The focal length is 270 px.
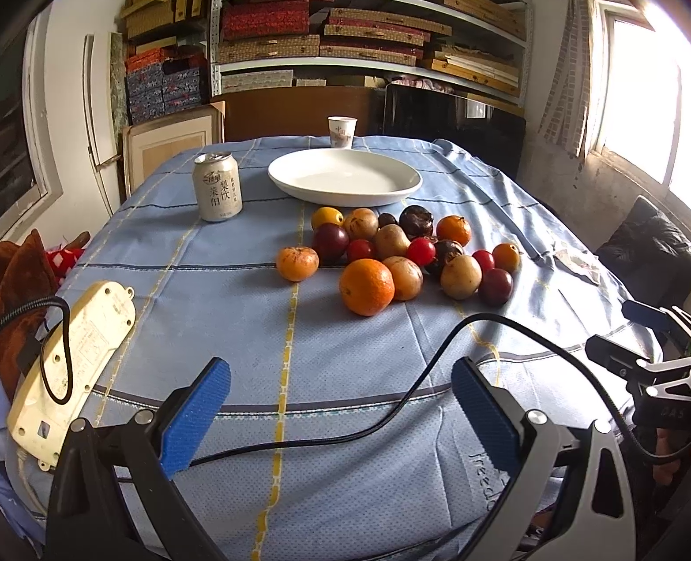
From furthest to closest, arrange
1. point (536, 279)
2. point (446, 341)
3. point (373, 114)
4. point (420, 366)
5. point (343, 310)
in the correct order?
point (373, 114), point (536, 279), point (343, 310), point (446, 341), point (420, 366)

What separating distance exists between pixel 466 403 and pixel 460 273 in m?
0.18

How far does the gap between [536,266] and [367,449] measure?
34.3 centimetres

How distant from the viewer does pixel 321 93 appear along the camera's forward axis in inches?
46.93

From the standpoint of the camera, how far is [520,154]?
140.0 centimetres

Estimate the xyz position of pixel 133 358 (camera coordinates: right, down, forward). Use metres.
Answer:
(-0.185, 0.067, 0.176)

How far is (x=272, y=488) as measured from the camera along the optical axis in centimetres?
11.3

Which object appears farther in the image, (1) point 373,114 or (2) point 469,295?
(1) point 373,114

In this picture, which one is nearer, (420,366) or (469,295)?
(420,366)

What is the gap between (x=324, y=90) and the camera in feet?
3.88

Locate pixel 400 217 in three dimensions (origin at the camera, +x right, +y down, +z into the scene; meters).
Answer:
(0.064, -0.073, 0.306)

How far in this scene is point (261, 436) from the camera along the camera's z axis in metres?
0.14

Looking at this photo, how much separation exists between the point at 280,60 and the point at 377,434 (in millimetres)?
1582

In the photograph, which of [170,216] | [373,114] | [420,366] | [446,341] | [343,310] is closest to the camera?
[420,366]

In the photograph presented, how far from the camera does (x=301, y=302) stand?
242mm

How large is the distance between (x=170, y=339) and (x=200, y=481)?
0.424 ft

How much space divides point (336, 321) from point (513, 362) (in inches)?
6.10

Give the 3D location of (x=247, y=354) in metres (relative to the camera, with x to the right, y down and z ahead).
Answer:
(-0.074, 0.056, 0.191)

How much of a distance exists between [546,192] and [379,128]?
113.5cm

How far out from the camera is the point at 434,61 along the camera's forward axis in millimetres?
1075

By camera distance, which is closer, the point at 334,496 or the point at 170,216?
the point at 334,496

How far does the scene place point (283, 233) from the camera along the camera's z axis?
0.33m

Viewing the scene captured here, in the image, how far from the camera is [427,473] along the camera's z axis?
11.8 centimetres
